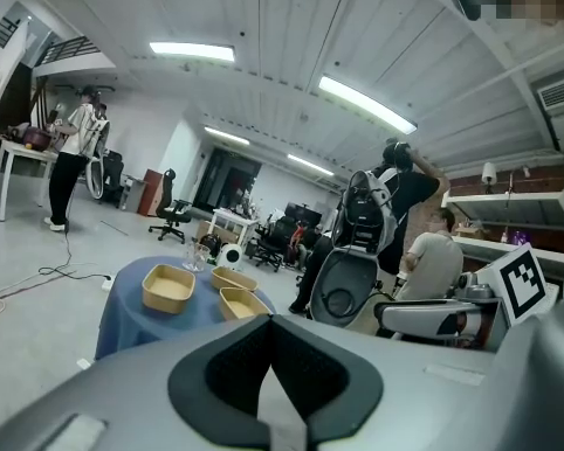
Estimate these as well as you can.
Query: point (253, 111) vs point (131, 325), which is further away
Result: point (253, 111)
Query: From where this photo was taken, how far away is point (369, 97)? Use meters. Roughly is fine.
Result: 1.5
Query: Let me know whether point (348, 356) is farther from the camera than 0.03m. Answer yes or no.
Result: yes
Query: Is point (146, 271) more distant from the camera than 1m? Answer yes or no.
Result: no
Query: Check whether point (269, 247) lies at a greater depth than point (107, 227). Answer yes or no.
Result: yes
Query: What is the true 3D distance from point (253, 111) to point (146, 271)? Use meters. Roughly is fine.
Result: 3.7
